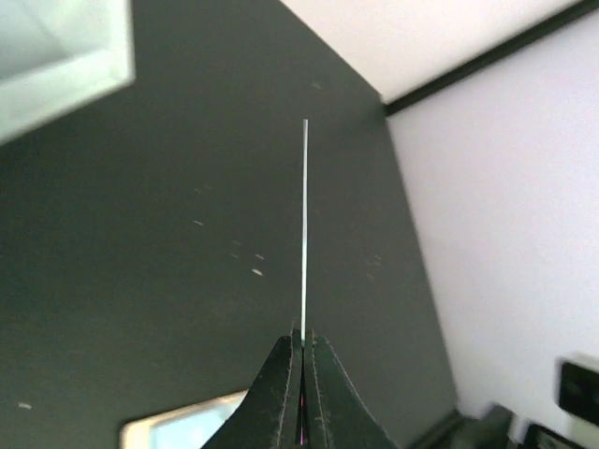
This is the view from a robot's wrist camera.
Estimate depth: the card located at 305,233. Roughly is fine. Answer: The camera is 18 inches from the card located at 305,233.
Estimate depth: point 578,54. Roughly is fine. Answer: The camera is 28 inches from point 578,54.
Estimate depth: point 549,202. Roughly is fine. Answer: The camera is 27 inches from point 549,202.
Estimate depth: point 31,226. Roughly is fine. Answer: The camera is 9 inches from point 31,226.
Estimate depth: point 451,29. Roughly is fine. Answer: The camera is 29 inches from point 451,29.
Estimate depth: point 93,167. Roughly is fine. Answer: The camera is 11 inches from point 93,167.
